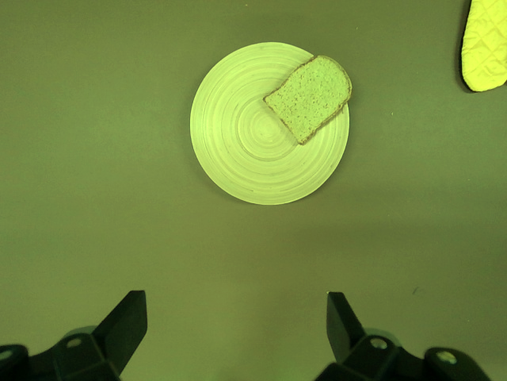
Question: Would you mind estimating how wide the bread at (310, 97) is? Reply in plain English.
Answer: roughly 14.2 cm

